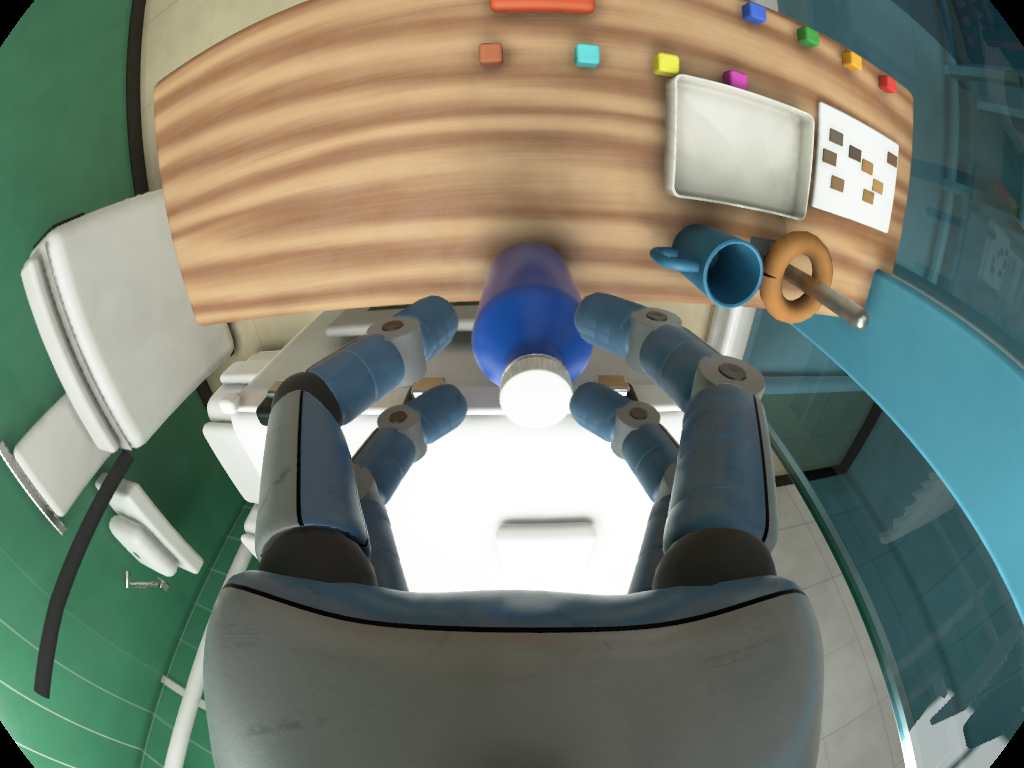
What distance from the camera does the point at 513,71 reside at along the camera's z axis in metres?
0.266

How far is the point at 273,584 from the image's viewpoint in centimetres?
3.2

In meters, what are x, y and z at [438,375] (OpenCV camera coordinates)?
(-0.096, -0.011, 0.474)

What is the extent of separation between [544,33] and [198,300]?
0.558 metres

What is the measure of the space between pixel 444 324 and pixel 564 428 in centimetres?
32.2

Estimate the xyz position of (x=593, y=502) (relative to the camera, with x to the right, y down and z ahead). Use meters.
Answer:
(0.114, 0.166, 0.490)

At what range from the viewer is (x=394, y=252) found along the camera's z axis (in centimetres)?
37.3

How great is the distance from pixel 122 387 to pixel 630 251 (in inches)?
54.61

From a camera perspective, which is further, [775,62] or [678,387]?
[775,62]

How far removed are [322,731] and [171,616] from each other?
2.070 meters

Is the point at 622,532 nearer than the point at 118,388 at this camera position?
Yes

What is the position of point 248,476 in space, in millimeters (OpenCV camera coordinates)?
(-954, 335, 1072)

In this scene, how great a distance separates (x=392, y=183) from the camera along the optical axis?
0.331 m

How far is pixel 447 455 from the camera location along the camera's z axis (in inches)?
17.42

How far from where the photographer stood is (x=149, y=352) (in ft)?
2.646

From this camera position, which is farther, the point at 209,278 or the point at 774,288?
the point at 209,278

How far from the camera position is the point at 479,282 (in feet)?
1.290

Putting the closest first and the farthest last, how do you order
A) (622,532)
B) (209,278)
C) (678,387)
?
(678,387) < (209,278) < (622,532)

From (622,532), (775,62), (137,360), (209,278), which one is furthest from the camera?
(137,360)

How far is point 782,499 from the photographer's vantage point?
158.8 centimetres

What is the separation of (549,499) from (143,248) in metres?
1.425

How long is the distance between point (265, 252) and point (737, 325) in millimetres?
1282

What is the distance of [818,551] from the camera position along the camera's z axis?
1.273 m
